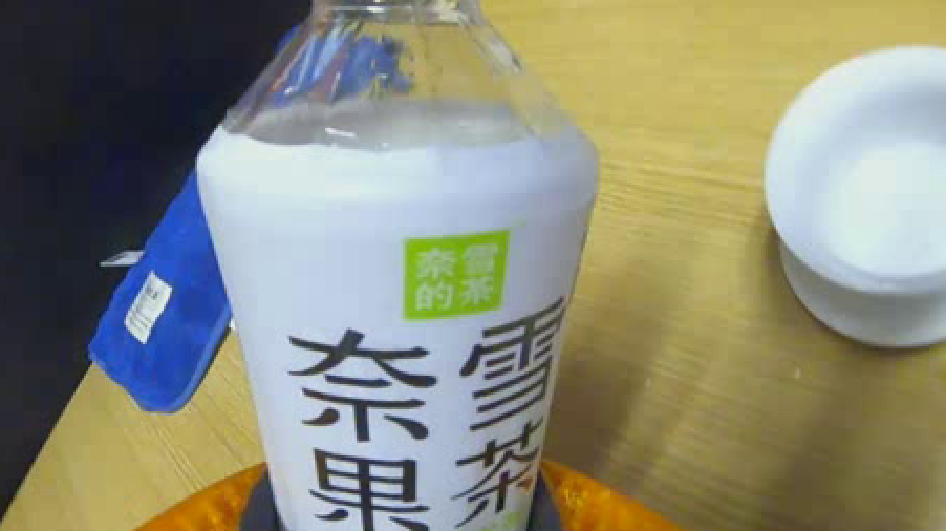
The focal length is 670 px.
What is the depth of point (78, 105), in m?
0.513
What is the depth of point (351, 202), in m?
0.076
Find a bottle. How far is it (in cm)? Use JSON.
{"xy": [397, 168], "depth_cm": 7.7}
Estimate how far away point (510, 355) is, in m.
0.088
